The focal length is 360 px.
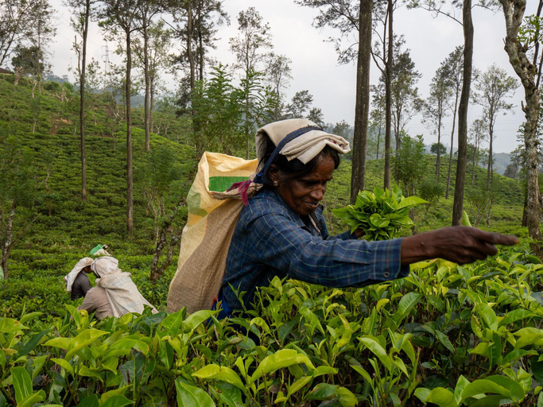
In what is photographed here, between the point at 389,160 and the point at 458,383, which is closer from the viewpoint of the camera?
the point at 458,383

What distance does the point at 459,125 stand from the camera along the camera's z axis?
9182 mm

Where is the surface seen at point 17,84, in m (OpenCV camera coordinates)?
(-22.25, -10.44, 32.45)

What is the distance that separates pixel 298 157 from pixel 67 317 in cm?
94

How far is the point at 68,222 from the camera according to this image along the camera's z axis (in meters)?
15.1

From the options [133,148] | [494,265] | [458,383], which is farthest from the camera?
[133,148]

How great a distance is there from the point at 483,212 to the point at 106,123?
2798cm

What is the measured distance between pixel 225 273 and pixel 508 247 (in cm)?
273

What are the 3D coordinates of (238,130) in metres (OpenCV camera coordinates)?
(-0.68, -1.53, 7.63)

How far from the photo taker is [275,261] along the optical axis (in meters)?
1.20

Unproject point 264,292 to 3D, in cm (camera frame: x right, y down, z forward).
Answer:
(-2, 32, 128)

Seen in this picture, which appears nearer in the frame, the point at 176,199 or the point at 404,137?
the point at 176,199

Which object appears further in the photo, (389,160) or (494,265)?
(389,160)

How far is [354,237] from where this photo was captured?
5.13ft

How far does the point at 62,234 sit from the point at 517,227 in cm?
1842

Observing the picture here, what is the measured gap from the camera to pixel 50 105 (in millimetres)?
29276

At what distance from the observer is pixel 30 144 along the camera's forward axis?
68.7ft

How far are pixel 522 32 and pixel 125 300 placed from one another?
7014mm

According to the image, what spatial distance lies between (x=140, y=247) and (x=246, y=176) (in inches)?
470

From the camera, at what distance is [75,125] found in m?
25.7

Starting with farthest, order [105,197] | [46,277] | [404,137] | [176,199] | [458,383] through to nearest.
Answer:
1. [105,197]
2. [404,137]
3. [46,277]
4. [176,199]
5. [458,383]

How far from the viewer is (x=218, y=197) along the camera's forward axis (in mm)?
1620

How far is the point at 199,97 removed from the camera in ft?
22.7
